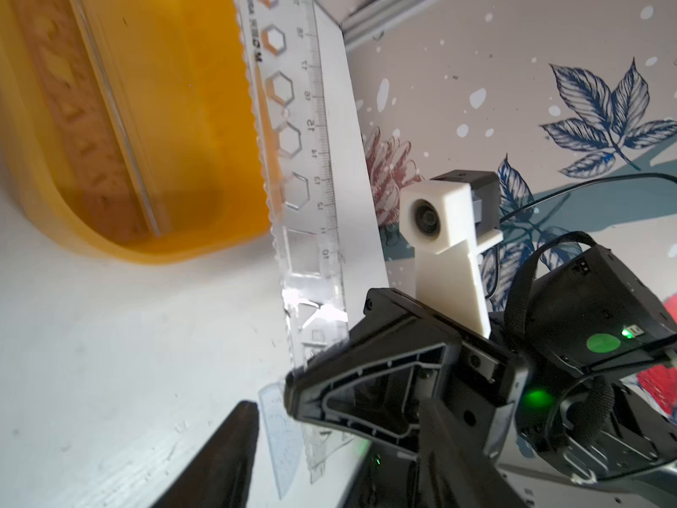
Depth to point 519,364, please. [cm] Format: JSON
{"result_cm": 12.7}
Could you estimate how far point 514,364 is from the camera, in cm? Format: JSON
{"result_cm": 12.7}
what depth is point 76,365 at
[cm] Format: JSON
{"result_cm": 17.2}
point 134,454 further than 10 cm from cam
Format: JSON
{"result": true}
